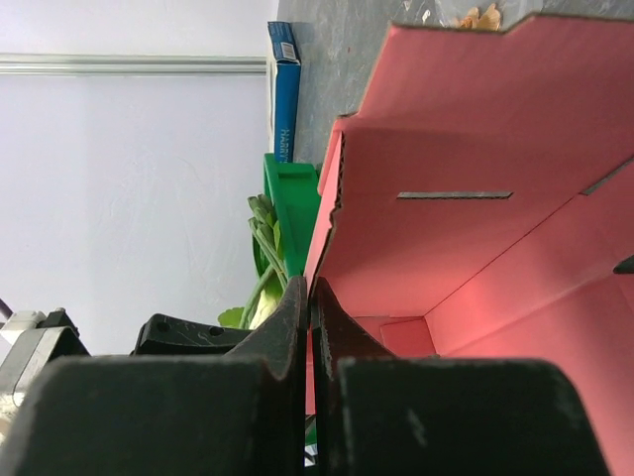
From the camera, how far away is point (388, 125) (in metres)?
0.090

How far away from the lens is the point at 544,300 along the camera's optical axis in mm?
138

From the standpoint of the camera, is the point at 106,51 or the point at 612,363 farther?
the point at 106,51

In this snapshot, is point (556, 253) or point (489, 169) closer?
point (489, 169)

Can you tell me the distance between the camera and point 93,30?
71.5cm

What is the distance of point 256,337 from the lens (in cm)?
9.0

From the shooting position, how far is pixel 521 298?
148 millimetres

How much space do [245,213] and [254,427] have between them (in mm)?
812

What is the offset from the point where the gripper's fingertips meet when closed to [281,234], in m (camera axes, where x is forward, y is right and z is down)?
(0.210, -0.029, -0.022)

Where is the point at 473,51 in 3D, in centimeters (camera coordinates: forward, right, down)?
(7.2, 3.0, -3.5)

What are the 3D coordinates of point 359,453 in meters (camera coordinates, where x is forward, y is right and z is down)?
(0.030, 0.003, 0.017)

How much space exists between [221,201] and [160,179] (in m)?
0.132

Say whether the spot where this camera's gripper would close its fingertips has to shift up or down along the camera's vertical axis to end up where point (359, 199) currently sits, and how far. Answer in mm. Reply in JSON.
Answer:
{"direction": "up", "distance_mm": 30}

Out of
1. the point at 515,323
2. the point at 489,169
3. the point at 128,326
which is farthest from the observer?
the point at 128,326

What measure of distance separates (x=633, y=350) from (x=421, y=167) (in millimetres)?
79

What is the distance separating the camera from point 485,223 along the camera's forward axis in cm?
13.4

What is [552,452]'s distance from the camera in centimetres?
2.9

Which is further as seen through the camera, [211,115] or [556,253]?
[211,115]

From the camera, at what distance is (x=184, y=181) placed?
81.7 cm

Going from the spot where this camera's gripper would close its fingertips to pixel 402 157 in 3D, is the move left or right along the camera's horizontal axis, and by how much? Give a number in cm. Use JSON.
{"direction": "right", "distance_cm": 2.5}

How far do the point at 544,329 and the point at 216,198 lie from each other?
29.70 inches

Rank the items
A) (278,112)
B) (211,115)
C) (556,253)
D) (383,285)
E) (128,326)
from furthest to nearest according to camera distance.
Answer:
(211,115) → (128,326) → (278,112) → (383,285) → (556,253)

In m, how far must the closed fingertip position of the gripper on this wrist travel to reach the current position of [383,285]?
0.051

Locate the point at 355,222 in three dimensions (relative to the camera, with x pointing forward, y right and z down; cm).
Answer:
(13.1, 1.3, -0.5)

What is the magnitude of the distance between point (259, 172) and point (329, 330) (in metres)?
0.777

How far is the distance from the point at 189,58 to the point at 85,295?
53.5 centimetres

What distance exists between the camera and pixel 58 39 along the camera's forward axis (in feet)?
2.399
